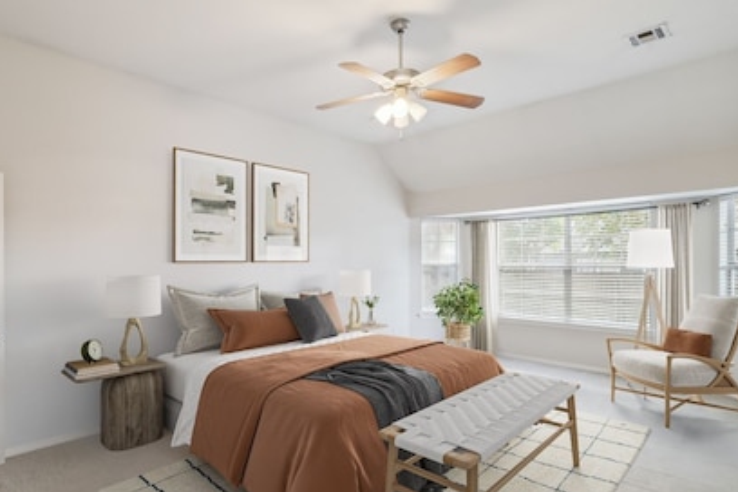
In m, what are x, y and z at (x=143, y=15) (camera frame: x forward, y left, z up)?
(2.84, 1.46, 1.47)

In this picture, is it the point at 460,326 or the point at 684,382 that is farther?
the point at 460,326

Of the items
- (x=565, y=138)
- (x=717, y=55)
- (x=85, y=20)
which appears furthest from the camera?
(x=565, y=138)

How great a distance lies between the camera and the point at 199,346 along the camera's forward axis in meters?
3.54

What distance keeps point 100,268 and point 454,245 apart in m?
4.81

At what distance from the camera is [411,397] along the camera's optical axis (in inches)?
101

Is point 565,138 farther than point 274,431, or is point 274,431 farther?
point 565,138

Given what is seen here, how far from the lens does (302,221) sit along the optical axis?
4998 mm

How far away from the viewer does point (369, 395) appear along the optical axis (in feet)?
7.92

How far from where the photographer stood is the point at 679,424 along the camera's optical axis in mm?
3794

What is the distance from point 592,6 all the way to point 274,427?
123 inches

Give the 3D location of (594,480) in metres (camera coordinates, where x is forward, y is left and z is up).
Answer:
(2.80, -1.40, -1.48)

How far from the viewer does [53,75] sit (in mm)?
3229

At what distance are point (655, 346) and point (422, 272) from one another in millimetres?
2975

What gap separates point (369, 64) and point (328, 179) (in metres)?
1.90

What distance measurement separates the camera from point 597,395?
4.63 m

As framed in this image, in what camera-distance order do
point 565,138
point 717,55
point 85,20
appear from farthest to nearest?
point 565,138, point 717,55, point 85,20

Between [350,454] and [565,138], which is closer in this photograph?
[350,454]

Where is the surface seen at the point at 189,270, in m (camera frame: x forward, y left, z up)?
(4.00, 1.69, -0.24)

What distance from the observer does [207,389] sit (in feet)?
9.10

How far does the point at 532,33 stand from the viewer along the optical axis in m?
3.21

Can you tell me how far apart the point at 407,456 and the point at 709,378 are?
295cm

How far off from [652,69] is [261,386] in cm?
395
